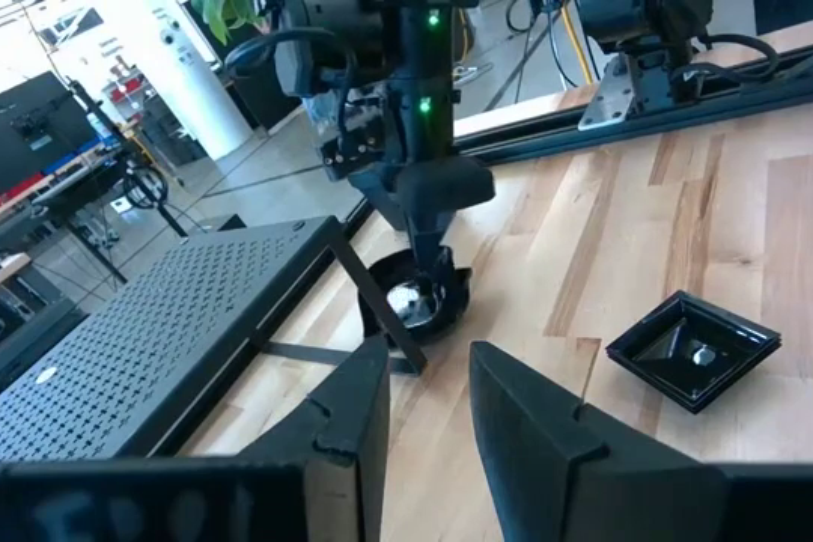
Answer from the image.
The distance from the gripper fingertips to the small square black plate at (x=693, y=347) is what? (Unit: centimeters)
24.0

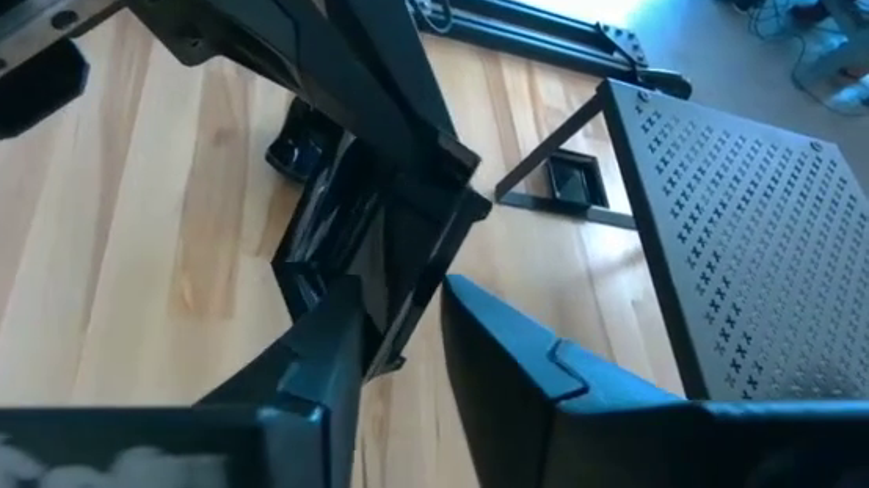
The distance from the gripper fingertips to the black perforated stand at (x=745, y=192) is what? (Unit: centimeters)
33.8

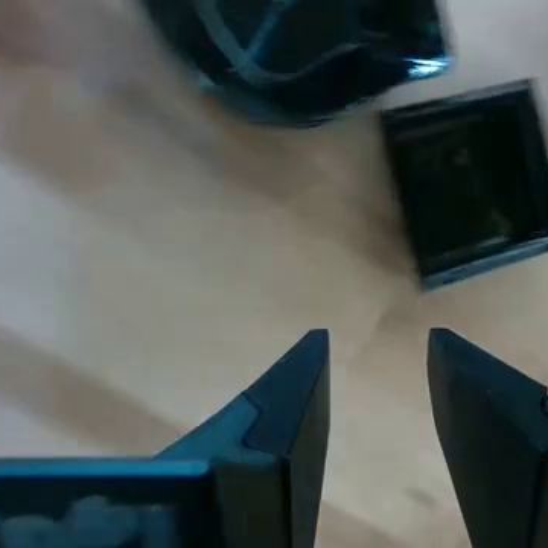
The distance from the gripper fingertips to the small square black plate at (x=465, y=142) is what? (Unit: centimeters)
10.5

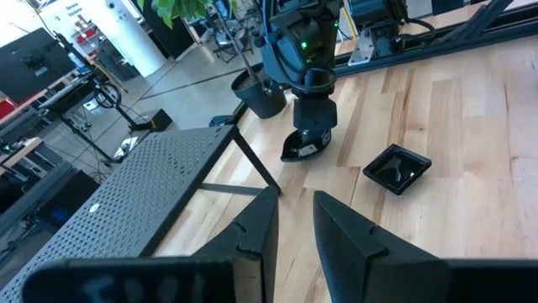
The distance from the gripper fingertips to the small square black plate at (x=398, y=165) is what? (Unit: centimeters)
30.5

